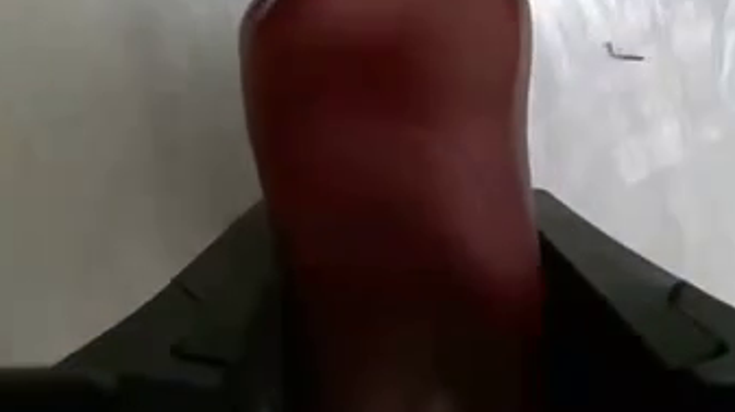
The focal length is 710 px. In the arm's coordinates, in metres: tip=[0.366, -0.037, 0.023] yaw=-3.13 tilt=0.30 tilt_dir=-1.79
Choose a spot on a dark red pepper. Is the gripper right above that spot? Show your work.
Dark red pepper: at (391, 175)
Where the gripper would land: (399, 223)
Offset right in the image: about -0.007 m
Offset up in the image: about 0.013 m
Image right, in the arm's axes = (cos(yaw), sin(yaw)) = (cos(-3.13), sin(-3.13)) = (-1.000, -0.012)
Image up, in the arm's axes = (-sin(yaw), cos(yaw)) = (0.012, -1.000)
Move = offset right * image right + offset up * image up = -0.007 * (-1.000, -0.012) + 0.013 * (0.012, -1.000) = (0.007, -0.013) m
Goal = tip + move = (0.366, -0.037) + (0.007, -0.013) = (0.373, -0.050) m
Length of the move = sqrt(0.007^2 + (-0.013)^2) = 0.015 m
Lined up (within 0.02 m)? 0.015 < 0.02, so yes
